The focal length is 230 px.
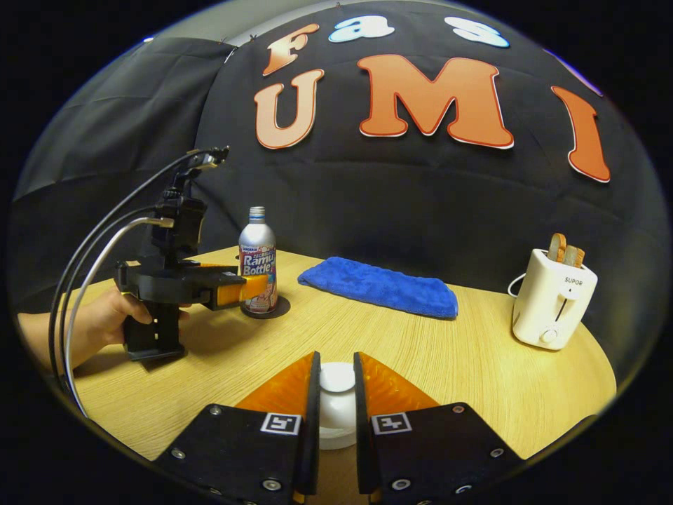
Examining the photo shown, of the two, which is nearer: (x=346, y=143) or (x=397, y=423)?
(x=397, y=423)

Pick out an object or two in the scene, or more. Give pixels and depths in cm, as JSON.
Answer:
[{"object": "upright bottle", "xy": [256, 259], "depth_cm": 33.8}, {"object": "white lid", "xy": [337, 404], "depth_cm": 9.5}]

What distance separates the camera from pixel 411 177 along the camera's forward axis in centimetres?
48.5

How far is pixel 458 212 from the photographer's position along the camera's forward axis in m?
0.453

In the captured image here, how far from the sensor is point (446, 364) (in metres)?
0.249

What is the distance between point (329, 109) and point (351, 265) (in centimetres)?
51.9

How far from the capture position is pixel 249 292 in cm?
27.6

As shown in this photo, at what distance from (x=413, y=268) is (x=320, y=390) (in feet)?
1.634

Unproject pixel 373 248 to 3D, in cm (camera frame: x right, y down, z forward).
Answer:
(9.9, -1.2, 59.6)

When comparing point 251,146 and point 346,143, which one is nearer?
point 346,143

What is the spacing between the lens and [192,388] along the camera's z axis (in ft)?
0.578

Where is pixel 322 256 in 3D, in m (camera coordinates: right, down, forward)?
(-0.044, 0.013, 0.690)

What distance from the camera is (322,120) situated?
556mm

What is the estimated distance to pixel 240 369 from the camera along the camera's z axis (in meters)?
0.229

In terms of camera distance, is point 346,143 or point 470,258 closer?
point 470,258

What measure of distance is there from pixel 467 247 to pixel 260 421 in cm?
53.7

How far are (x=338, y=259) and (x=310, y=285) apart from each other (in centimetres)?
13.6

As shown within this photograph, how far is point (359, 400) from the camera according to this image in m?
0.087
